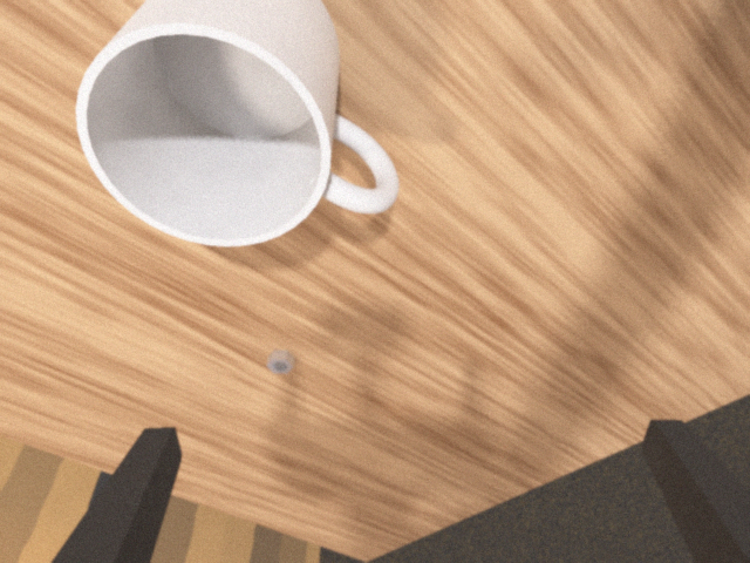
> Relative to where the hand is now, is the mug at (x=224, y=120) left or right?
For alignment with the mug at (x=224, y=120), the direction of travel is left.
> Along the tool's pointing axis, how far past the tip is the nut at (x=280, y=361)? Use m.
Looking down the gripper's axis, the fingertips are behind the nut at (x=280, y=361) by 0.215 m.
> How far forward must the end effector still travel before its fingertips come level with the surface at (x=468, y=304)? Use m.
The forward offset of the surface at (x=468, y=304) from the gripper's fingertips along the gripper's pointing direction is 0.212 m.
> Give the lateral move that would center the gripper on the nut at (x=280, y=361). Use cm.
The lateral shift required before the jaws line up with the nut at (x=280, y=361) is 7.0 cm to the left.
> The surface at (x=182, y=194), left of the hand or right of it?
To center on the surface at (x=182, y=194), the arm must translate left.
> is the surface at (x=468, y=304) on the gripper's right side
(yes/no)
yes
